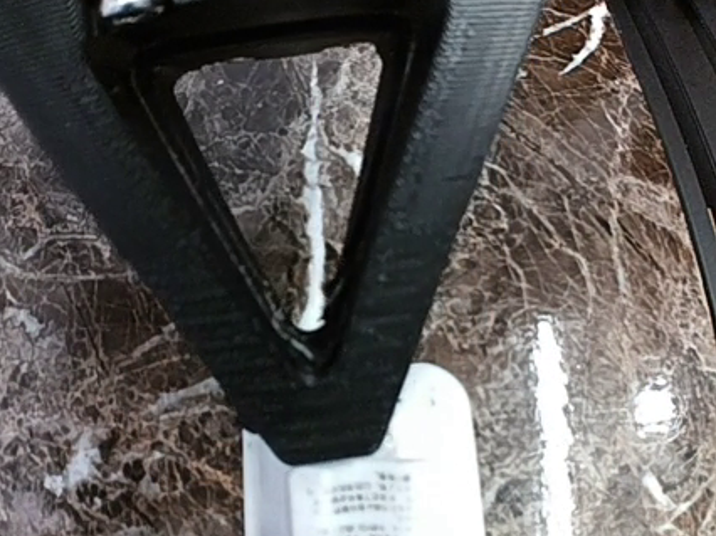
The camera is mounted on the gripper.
Given the point at 73,231 and the point at 326,486, return the one closer to the camera. Reply in plain English.

Pretty sure it's the point at 326,486.

Is the point at 345,422 less than 3.4 centimetres from the camera? True or false?

false

Do you think the point at 197,367 or the point at 170,141 is closer to the camera? Reply in plain English.

The point at 170,141 is nearer.

Distance from the point at 170,141 to the point at 668,478? Reply in plain English.

I'd say 13.2 centimetres.

